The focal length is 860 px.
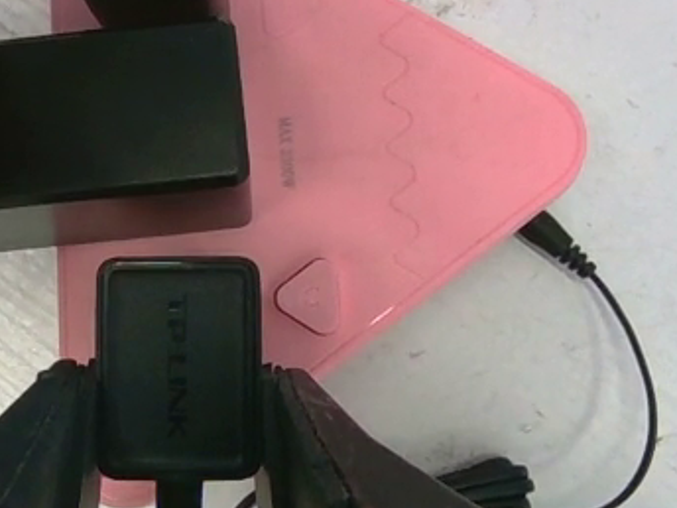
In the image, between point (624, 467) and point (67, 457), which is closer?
point (67, 457)

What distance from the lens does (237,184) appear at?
0.470 ft

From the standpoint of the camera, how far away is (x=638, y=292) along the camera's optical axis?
0.808 feet

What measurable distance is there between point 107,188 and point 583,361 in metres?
0.154

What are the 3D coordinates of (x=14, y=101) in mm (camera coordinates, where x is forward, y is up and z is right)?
(139, 26, -55)

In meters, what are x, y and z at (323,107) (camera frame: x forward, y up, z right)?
(0.185, 0.031, -0.004)

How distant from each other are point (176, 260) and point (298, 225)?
0.168 feet

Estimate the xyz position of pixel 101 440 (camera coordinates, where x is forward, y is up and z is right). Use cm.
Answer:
(12.7, -2.9, -3.7)

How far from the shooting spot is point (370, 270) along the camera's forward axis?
18.3 cm

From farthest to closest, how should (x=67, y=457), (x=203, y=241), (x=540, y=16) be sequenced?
(x=540, y=16), (x=203, y=241), (x=67, y=457)

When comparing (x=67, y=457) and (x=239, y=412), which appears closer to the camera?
(x=67, y=457)

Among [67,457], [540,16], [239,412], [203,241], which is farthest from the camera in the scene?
[540,16]

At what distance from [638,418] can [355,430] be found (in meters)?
0.161

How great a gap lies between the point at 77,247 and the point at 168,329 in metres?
0.054

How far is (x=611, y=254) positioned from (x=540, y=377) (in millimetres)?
38

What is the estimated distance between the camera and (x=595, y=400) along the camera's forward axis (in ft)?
0.808

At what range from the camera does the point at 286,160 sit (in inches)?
7.20

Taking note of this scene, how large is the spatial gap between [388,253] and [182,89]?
0.062m

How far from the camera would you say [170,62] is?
0.142 meters

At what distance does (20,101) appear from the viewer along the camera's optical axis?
0.139 meters

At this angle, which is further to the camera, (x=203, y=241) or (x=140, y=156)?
(x=203, y=241)

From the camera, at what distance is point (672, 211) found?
247 mm

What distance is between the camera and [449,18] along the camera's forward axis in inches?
9.27
